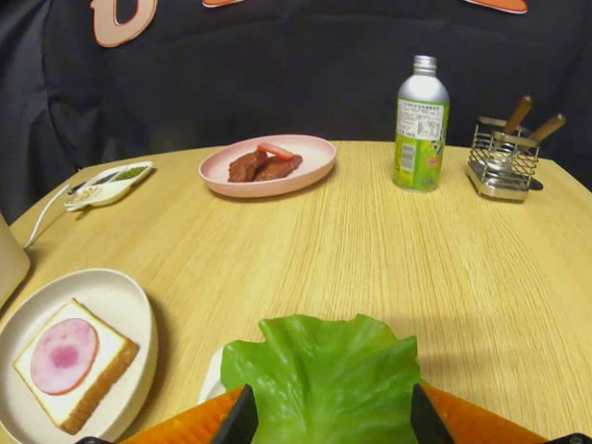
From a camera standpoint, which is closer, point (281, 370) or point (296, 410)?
point (296, 410)

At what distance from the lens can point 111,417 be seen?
0.15 metres

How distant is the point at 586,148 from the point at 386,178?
539mm

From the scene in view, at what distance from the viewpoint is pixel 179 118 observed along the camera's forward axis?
0.74 meters

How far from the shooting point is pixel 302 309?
0.783 feet

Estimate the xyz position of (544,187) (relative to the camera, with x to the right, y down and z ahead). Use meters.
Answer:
(0.375, -0.078, 0.376)

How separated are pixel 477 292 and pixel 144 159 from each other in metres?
0.73

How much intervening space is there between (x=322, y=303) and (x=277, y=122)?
54.6 cm

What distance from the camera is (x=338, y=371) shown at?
15.0cm

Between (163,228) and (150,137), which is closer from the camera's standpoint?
(163,228)

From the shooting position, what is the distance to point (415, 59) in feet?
1.00

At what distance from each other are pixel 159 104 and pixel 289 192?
57.1 centimetres

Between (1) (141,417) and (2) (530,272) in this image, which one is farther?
(2) (530,272)

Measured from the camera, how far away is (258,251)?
312mm

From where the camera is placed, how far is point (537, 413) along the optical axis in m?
0.12

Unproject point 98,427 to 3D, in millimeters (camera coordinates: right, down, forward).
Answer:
(-148, 152, 141)

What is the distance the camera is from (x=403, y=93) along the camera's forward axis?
32.7 cm
